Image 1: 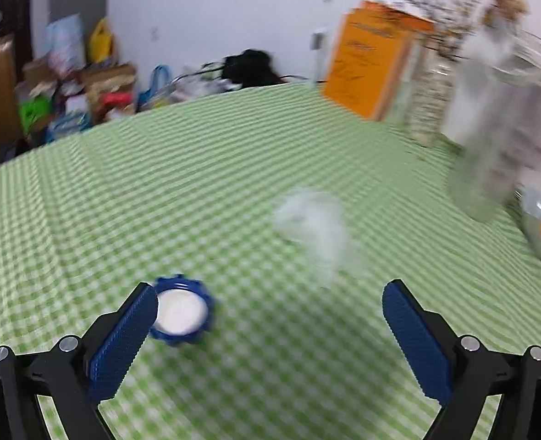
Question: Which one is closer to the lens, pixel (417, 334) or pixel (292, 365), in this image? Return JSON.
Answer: {"answer": "pixel (417, 334)"}

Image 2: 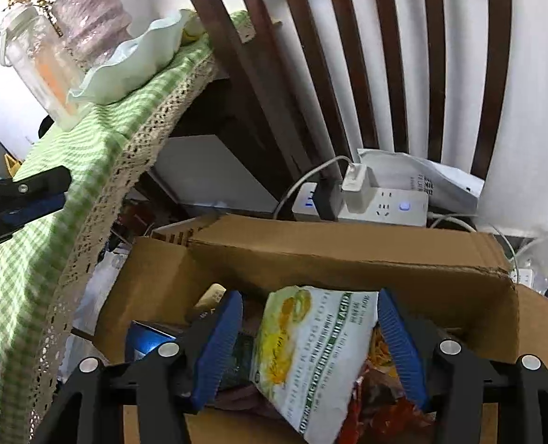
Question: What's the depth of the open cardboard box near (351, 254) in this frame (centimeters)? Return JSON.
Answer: {"answer_cm": 22.5}

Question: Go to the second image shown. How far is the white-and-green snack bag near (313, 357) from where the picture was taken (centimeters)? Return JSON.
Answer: {"answer_cm": 21.0}

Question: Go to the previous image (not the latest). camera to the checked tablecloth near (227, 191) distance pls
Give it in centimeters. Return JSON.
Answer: {"answer_cm": 30.5}

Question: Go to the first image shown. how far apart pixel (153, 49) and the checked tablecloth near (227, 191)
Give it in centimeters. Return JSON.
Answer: {"answer_cm": 155.0}

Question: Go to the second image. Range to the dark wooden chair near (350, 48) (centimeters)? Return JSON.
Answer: {"answer_cm": 28.9}

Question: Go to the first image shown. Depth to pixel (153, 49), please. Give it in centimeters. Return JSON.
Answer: {"answer_cm": 133.6}

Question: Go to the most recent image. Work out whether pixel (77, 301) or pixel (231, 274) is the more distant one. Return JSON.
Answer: {"answer": "pixel (231, 274)"}

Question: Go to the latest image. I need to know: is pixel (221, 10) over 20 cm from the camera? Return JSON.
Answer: {"answer": true}

